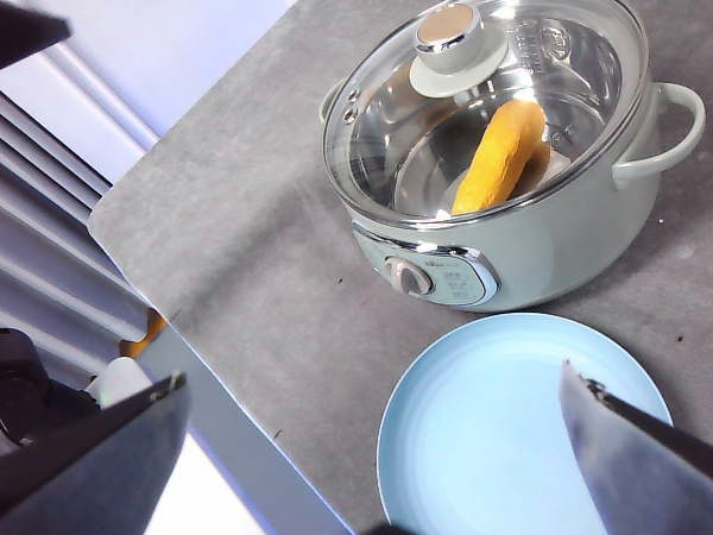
How much further along its pointing direction must the tool tip go to reach the level of the light-blue plate @ column 480, row 476?
[a] 0.189 metres [b] 0.355 metres
=> a
how much do we translate the arm in the plane at right angles to the fingers to target the light-blue plate @ column 480, row 476
[a] left 0.072 metres and down 0.192 metres [b] right 0.072 metres and up 0.192 metres [c] left 0.072 metres and up 0.192 metres [d] right 0.072 metres and down 0.192 metres
=> d
